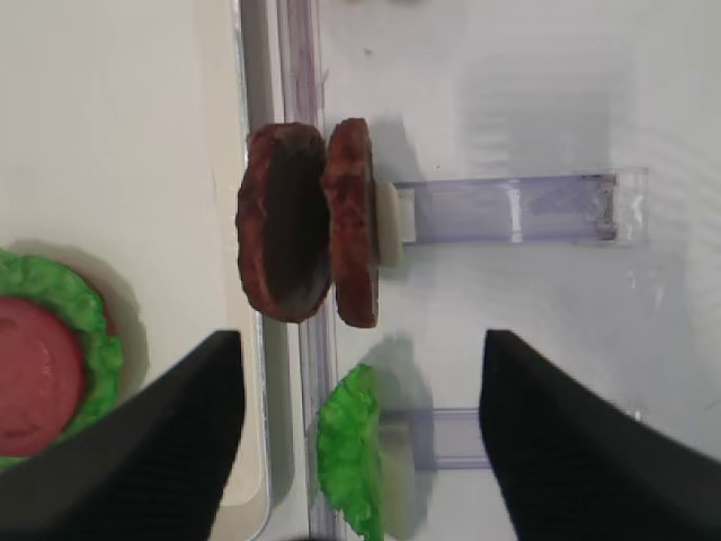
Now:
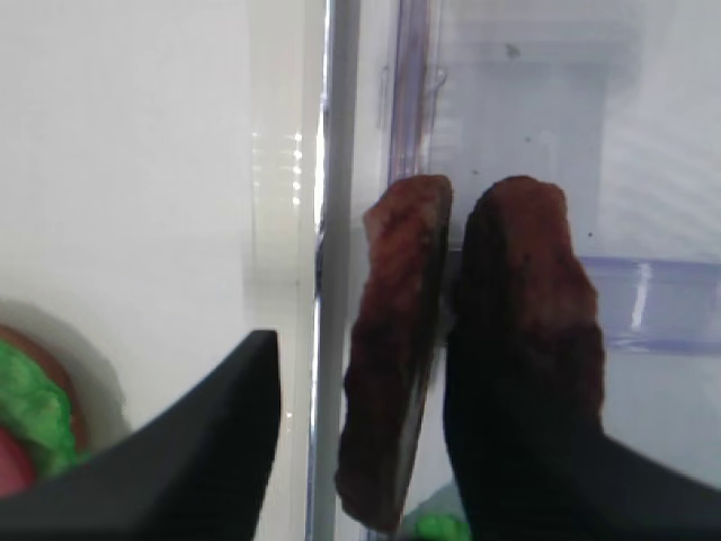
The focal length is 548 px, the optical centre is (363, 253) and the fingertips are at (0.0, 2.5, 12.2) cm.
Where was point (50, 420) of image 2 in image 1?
[89, 313]
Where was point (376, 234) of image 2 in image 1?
[250, 144]
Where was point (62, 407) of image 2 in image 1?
[97, 303]
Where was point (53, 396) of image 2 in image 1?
[91, 297]
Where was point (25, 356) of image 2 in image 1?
[72, 273]
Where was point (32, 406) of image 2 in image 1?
[77, 306]
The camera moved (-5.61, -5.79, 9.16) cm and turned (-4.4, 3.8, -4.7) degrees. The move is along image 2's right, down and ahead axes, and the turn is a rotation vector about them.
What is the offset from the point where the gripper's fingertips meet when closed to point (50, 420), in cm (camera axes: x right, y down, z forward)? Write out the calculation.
In image 1: (89, 313)
Lens distortion: small
With the camera's turn undone = (89, 313) rotated by (4.4, -3.8, 4.7) degrees = (41, 247)
Parallax in y = 247 - 420 = -173 px
Pixels from centre = 247 - 253 = -6 px
Depth = (focal length × move down - pixels from centre × move ahead) / parallax = (548 × (-5.79) - (-6) × 9.16) / (-173) = (-3172.92 - (-54.96)) / (-173) = -3117.96 / (-173) = 18.0 cm
Right of the camera = (x - centre x) × depth / focal length = (50 - 363) × 18.0 / 548 = -10.3 cm
Down from the camera = (y - centre y) × depth / focal length = (420 - 253) × 18.0 / 548 = 5.5 cm
From the fingertips = (right, down, depth) - fingertips = (-10.3, 5.5, 18.0) - (0.0, 2.5, 12.2) = (-10.3, 3.0, 5.8) cm
Would the fingertips close on that exact spot? no
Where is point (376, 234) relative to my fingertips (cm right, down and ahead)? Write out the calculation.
In image 1: (250, 144)
Lens distortion: small
With the camera's turn undone = (250, 144) rotated by (4.4, -3.8, 4.7) degrees = (220, 87)
Parallax in x = 220 - 376 = -156 px
Pixels from centre = 220 - 363 = -143 px
Depth = (focal length × move right - pixels from centre × move ahead) / parallax = (548 × (-5.61) - (-143) × 9.16) / (-156) = (-3074.28 - (-1309.88)) / (-156) = -1764.4 / (-156) = 11.3 cm
Right of the camera = (x - centre x) × depth / focal length = (376 - 363) × 11.3 / 548 = 0.3 cm
Down from the camera = (y - centre y) × depth / focal length = (234 - 253) × 11.3 / 548 = -0.4 cm
From the fingertips = (right, down, depth) - fingertips = (0.3, -0.4, 11.3) - (0.0, 2.5, 12.2) = (0.3, -2.9, -0.9) cm
Would the fingertips close on that exact spot? no
